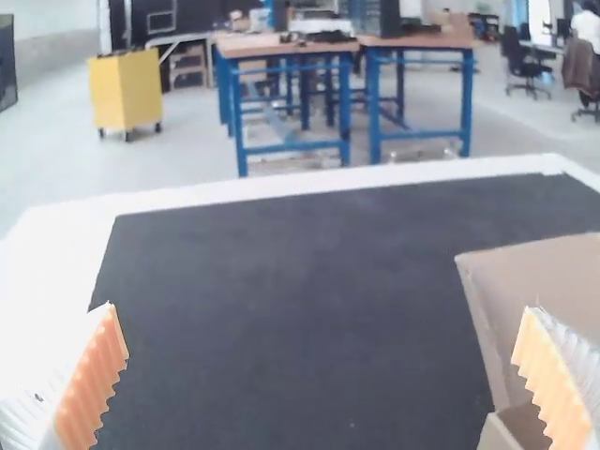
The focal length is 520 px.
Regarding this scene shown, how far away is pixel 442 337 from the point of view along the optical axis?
56.5cm

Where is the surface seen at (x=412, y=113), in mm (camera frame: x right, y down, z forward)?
(831, -1119, 4653)

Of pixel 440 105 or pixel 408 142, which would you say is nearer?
pixel 408 142

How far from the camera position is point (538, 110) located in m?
5.47

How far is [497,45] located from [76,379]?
752.6cm

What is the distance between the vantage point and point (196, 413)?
0.46 m

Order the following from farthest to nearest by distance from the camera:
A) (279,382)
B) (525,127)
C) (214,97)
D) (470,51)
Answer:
(214,97) > (525,127) > (470,51) > (279,382)

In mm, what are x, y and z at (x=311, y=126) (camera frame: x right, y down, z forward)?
(-104, -955, 4503)

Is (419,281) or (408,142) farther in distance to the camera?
(408,142)

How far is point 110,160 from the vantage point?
12.804 feet

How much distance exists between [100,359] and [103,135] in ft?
17.16

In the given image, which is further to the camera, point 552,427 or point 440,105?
point 440,105

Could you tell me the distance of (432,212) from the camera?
888mm

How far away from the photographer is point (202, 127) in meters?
4.74

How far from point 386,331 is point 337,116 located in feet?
13.74

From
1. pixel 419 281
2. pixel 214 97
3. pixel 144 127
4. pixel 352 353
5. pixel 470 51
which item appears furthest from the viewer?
pixel 214 97

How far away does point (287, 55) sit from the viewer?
316.8cm

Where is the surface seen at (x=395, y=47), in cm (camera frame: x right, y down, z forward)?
(47.0, -122.8, 318.1)

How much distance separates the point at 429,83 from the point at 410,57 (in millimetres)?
3020

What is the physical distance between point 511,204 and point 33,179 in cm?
381.2

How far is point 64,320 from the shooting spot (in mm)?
591

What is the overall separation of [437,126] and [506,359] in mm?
4098

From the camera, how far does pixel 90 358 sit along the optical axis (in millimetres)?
105
